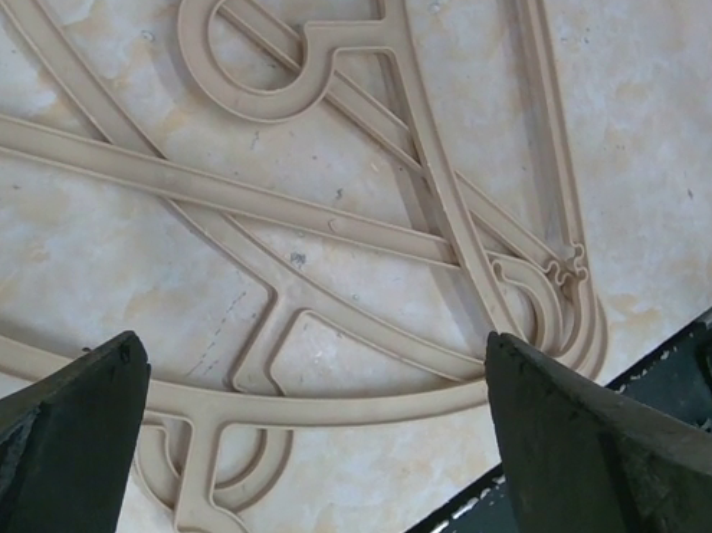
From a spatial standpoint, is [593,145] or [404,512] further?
[593,145]

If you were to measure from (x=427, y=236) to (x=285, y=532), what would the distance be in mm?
174

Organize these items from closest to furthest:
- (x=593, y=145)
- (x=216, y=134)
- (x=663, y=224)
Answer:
(x=216, y=134) → (x=593, y=145) → (x=663, y=224)

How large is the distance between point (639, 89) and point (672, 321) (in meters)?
0.17

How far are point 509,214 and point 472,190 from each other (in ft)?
0.12

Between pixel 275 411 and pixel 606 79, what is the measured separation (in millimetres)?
312

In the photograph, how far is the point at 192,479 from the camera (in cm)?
28.4

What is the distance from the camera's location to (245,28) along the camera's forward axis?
0.30 meters

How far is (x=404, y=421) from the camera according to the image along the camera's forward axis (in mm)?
348

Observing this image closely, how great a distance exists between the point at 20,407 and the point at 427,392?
0.27 meters

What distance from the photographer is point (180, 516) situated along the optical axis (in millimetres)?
281

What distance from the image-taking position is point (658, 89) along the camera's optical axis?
45.4 cm

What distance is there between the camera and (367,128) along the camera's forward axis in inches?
13.16

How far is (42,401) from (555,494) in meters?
0.09

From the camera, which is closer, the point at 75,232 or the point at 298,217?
the point at 75,232

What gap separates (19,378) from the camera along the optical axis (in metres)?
0.26

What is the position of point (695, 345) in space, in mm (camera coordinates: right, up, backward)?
(246, -58, -466)

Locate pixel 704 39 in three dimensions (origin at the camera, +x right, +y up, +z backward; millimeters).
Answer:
(259, 170, -479)

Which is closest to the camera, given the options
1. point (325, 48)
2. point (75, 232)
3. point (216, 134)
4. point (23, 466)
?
point (23, 466)

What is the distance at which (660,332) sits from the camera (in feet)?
1.48

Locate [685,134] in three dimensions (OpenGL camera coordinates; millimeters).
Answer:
(239, 96, -467)

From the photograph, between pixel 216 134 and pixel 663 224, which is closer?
pixel 216 134

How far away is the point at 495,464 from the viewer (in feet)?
1.24
